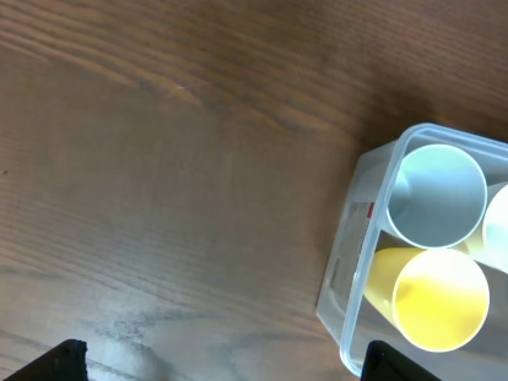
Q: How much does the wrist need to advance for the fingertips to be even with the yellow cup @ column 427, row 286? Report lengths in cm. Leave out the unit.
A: 19.6
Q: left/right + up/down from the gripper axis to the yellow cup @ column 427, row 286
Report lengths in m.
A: right by 0.170, down by 0.118
